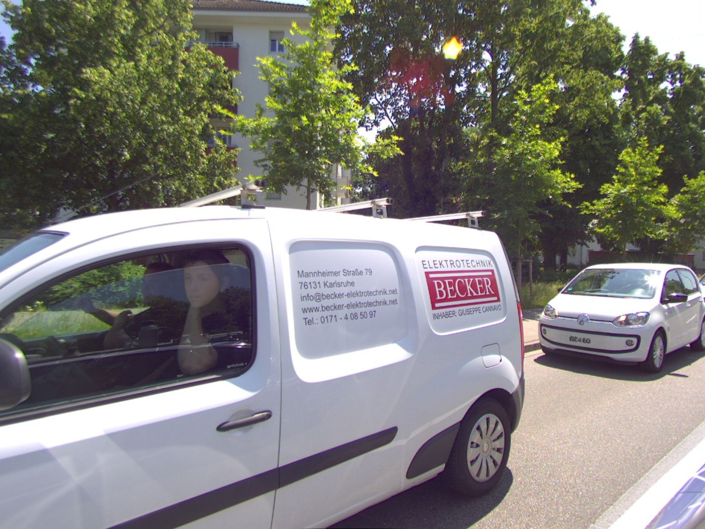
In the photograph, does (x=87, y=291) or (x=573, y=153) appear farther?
(x=573, y=153)

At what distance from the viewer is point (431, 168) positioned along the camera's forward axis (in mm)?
15372

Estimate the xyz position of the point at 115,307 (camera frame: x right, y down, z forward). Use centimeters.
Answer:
(-154, 26, 286)

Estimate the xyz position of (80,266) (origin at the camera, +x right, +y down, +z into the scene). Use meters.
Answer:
(-0.95, 0.00, 1.53)

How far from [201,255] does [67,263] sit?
0.57 m

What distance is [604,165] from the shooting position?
23.4 m

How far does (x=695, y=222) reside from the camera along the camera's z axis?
74.9 feet

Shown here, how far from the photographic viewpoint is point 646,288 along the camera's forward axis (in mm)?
7201

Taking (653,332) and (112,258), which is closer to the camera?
(112,258)

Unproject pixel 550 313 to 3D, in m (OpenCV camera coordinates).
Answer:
(3.16, 0.75, 6.97)

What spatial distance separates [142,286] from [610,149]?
2728 cm

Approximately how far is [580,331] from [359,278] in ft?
17.2

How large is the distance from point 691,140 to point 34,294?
4016 centimetres

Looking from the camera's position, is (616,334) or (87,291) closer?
(87,291)

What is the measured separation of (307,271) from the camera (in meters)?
2.11

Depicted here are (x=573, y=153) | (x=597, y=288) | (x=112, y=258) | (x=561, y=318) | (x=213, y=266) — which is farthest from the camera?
(x=573, y=153)

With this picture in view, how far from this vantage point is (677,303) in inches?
252

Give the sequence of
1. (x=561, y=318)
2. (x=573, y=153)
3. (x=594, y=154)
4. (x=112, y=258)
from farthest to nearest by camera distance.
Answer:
(x=594, y=154) > (x=573, y=153) > (x=561, y=318) > (x=112, y=258)

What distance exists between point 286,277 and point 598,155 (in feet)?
98.1

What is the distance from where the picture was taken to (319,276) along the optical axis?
83.8 inches

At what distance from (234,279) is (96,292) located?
1245 millimetres

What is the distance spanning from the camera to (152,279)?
1.72 m

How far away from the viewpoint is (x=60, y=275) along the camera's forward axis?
148 cm
